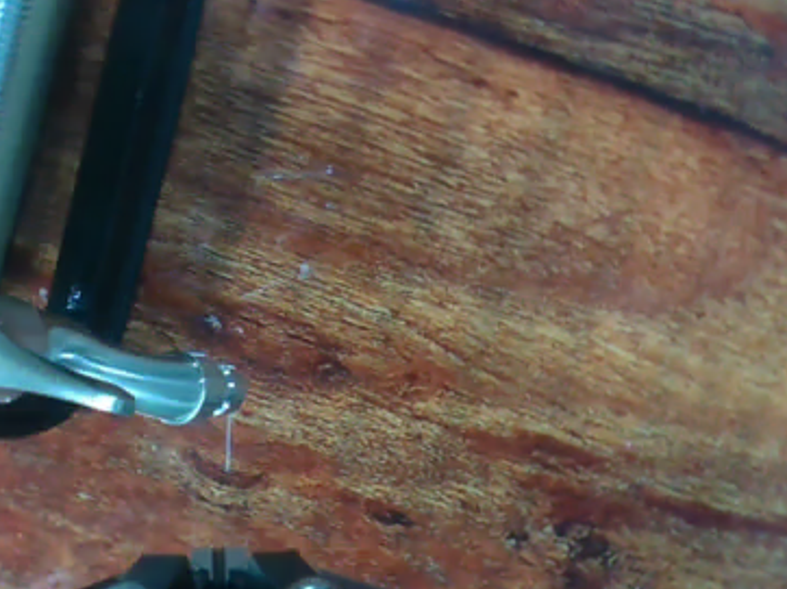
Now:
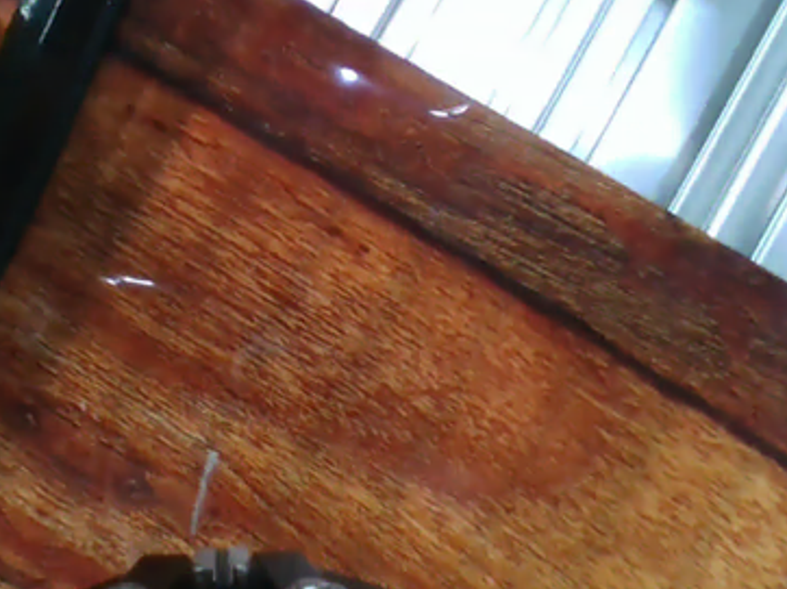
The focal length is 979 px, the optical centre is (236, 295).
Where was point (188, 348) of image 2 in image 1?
[355, 227]
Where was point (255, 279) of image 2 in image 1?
[409, 146]
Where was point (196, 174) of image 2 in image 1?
[331, 55]
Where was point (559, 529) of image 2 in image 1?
[750, 322]
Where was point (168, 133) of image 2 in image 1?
[294, 19]
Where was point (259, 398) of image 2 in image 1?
[435, 261]
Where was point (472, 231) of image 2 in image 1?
[617, 54]
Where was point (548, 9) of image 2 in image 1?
out of view
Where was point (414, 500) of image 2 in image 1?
[606, 326]
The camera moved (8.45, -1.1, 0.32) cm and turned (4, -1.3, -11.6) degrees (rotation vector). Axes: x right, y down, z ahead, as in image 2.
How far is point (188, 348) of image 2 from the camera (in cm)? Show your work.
In image 1: (355, 227)
Lens distortion: small
Corrected for the turn = (355, 227) rotated by (-4, 1.3, 11.6) degrees = (382, 322)
Parallax in x = 382 - 188 = 194 px
Pixels from centre = 382 - 236 = 146 px
Depth = (focal length · move right - pixels from centre · move ahead) / parallax = (979 · 8.45 - 146 · 0.32) / 194 = (8272.55 - 46.72) / 194 = 8225.83 / 194 = 42.4 cm
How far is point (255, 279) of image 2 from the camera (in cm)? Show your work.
In image 1: (409, 146)
Lens distortion: small
Corrected for the turn = (409, 146) rotated by (-4, 1.3, 11.6) degrees = (450, 254)
Parallax in x = 450 - 255 = 195 px
Pixels from centre = 450 - 236 = 214 px
Depth = (focal length · move right - pixels from centre · move ahead) / parallax = (979 · 8.45 - 214 · 0.32) / 195 = (8272.55 - 68.48) / 195 = 8204.07 / 195 = 42.1 cm
